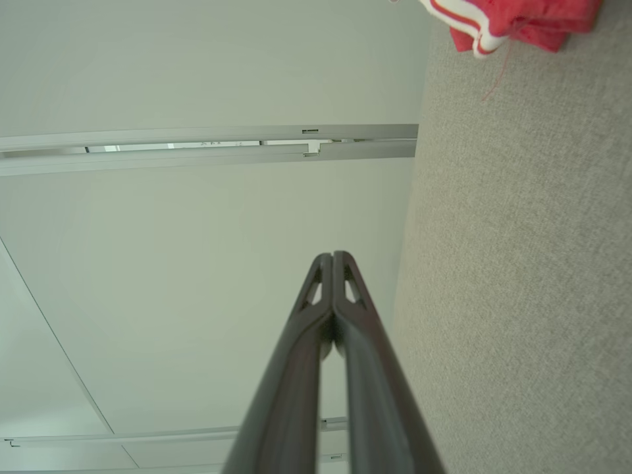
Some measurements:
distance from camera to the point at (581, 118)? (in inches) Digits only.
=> 5.6
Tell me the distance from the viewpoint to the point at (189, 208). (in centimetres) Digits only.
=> 68.9
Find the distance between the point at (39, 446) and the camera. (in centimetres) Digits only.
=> 101.9
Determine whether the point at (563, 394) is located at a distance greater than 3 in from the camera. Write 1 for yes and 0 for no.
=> 1
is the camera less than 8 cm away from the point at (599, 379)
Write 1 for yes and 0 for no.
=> 0
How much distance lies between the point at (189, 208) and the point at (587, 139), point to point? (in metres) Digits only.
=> 0.674
